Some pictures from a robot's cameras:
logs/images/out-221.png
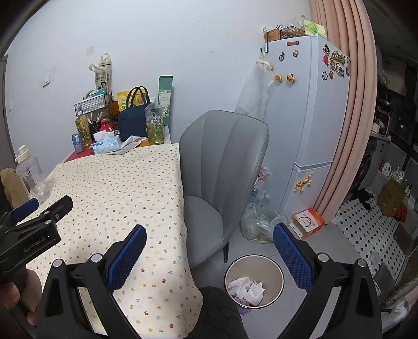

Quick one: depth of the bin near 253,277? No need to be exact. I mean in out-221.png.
26 in
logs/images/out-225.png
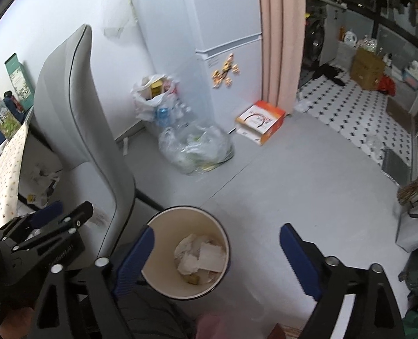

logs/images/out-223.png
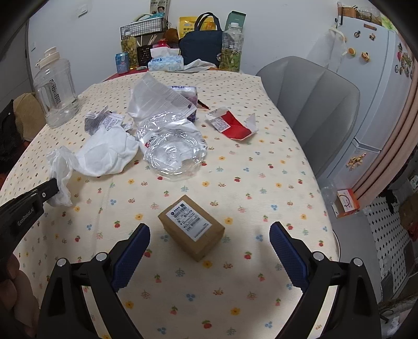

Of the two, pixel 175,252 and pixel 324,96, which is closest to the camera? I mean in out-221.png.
pixel 175,252
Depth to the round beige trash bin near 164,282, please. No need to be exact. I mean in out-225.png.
16 in
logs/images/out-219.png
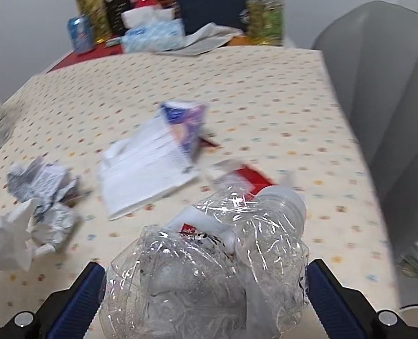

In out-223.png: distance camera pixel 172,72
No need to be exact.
19 in
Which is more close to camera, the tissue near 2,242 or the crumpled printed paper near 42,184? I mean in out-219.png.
the tissue
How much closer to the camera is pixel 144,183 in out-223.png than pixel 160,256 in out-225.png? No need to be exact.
13 in
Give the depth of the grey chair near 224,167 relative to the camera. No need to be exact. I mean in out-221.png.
28 in
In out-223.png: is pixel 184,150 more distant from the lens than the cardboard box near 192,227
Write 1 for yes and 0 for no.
1
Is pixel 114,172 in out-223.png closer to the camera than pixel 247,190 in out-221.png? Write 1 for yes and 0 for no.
1
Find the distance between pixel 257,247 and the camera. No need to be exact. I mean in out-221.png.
42 in
